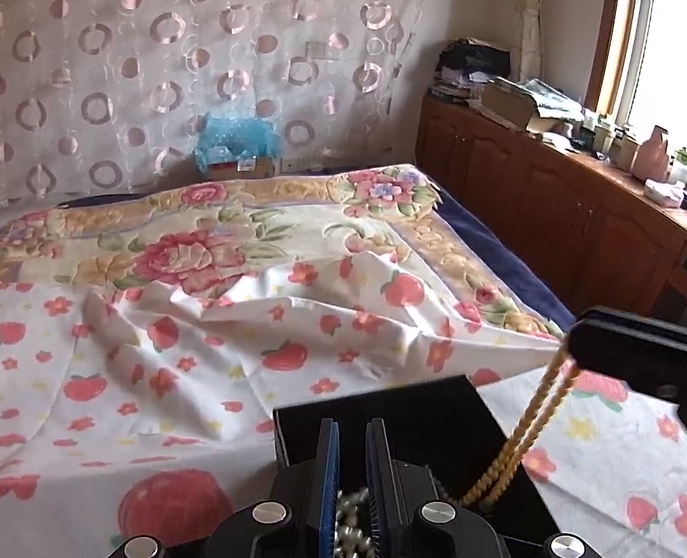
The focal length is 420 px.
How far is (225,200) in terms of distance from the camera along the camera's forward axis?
115.9cm

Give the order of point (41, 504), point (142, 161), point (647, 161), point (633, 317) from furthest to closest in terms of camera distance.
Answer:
1. point (142, 161)
2. point (647, 161)
3. point (41, 504)
4. point (633, 317)

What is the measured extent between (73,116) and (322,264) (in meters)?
1.41

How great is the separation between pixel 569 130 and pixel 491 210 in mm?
507

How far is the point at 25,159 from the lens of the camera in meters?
1.40

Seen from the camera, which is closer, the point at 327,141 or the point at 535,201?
the point at 535,201

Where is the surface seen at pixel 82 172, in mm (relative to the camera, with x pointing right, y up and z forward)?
(-1169, 513, 1567)

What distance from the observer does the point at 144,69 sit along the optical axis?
57.38 inches

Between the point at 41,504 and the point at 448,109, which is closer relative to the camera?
the point at 41,504

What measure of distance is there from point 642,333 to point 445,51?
7.274ft

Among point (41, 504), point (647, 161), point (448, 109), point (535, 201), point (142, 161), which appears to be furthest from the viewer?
point (448, 109)

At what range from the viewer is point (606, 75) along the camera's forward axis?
4.665ft

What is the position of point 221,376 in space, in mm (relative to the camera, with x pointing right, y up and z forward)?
(-197, -154, 635)

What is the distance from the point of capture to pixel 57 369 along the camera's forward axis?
0.58 meters

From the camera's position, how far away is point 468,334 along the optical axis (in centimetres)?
64.5

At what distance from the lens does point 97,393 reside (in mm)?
557

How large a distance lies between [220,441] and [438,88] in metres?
2.03

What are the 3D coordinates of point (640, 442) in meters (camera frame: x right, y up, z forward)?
(0.262, -0.135, 0.275)

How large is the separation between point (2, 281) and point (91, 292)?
0.842 ft

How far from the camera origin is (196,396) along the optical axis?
0.56 meters

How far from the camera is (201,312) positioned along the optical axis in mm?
730

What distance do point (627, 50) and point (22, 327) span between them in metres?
2.33

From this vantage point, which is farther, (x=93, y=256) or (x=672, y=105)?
(x=672, y=105)
